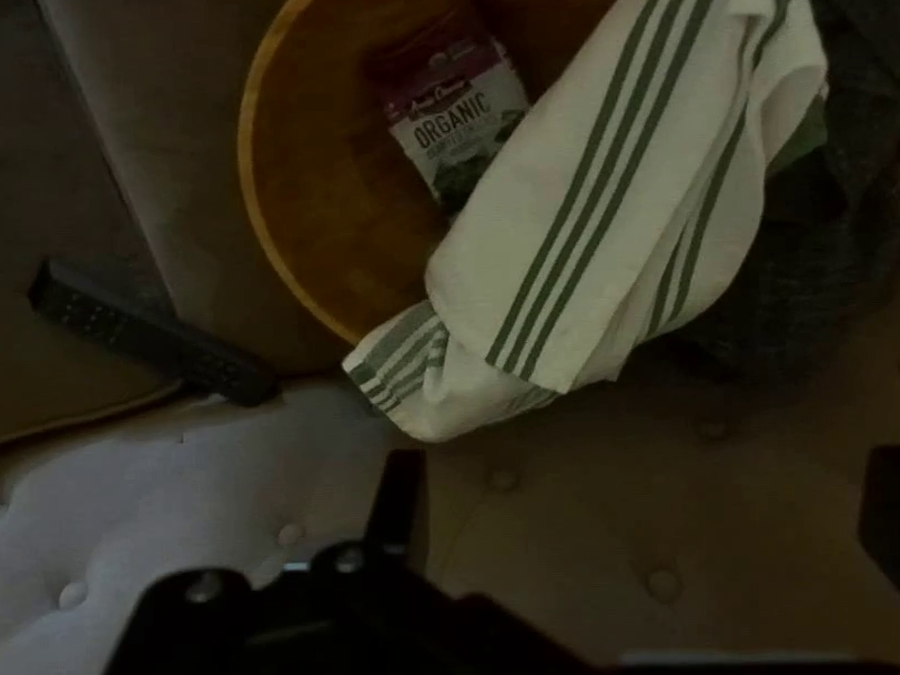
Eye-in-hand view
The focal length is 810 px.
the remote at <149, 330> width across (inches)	2
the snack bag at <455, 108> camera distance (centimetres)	52
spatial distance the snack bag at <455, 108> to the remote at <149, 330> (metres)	0.29
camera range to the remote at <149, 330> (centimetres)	62
